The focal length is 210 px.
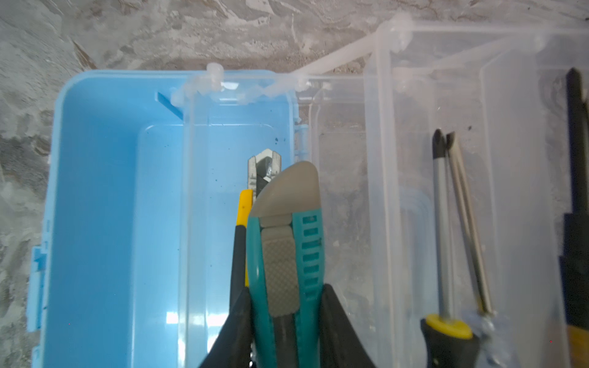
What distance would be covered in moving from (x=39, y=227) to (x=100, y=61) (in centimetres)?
16.4

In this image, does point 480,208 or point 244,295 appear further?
point 480,208

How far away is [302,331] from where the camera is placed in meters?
0.077

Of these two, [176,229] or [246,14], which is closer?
[176,229]

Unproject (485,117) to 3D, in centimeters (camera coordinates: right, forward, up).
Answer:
(21.0, 20.9, 6.0)

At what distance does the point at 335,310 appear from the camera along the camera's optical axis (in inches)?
2.97

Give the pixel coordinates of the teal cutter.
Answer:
[284,243]

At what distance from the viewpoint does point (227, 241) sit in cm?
19.4

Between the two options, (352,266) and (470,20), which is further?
(470,20)

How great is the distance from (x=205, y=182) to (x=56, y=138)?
0.333ft

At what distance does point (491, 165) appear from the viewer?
20.5 cm

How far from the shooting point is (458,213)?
3.43 inches

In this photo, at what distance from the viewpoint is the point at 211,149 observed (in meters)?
0.202

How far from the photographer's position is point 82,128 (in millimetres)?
144

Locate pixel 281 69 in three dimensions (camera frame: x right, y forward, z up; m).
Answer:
(0.001, 0.211, 0.107)

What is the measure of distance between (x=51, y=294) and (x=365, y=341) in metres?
0.238

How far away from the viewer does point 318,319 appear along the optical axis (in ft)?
0.269
